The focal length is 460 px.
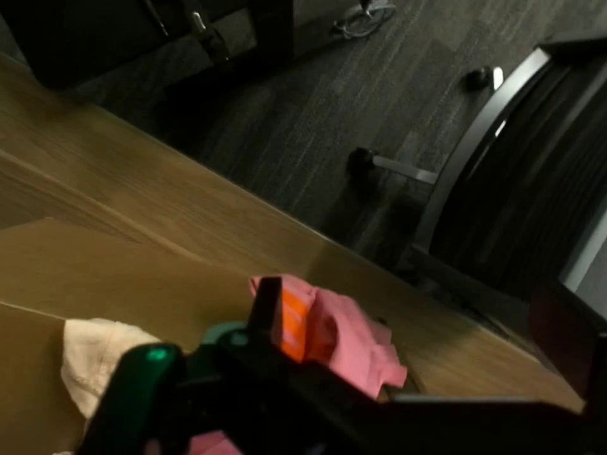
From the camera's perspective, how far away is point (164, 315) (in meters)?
0.42

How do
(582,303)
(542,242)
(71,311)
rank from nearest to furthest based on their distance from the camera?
(582,303)
(542,242)
(71,311)

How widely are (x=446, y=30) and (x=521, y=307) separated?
115.8 cm

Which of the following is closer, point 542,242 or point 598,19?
point 542,242

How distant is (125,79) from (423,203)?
908mm

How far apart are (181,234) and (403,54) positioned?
37.36 inches

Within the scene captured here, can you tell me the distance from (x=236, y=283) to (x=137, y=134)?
9.02 inches

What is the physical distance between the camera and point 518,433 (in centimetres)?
8.5

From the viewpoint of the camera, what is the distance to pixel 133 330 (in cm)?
35.5

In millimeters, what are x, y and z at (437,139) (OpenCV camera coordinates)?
(391, -258, 1342)

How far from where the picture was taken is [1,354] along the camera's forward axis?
1.200 ft

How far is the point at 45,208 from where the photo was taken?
615 mm

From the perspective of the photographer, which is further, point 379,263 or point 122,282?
point 379,263

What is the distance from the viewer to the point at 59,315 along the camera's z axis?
0.37m

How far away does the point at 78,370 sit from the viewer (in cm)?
33.6

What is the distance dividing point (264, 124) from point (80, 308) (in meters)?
1.00

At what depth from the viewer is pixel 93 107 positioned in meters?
0.60

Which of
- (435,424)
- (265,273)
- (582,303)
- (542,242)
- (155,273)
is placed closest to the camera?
(435,424)

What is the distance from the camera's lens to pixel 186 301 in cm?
47.3

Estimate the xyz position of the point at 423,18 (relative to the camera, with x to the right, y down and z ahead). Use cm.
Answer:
(33.5, -58.6, 128.7)

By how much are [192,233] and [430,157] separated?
3.007 feet

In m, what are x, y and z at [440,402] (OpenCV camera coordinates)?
(0.029, 0.037, 0.096)

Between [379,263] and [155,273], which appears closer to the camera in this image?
[155,273]
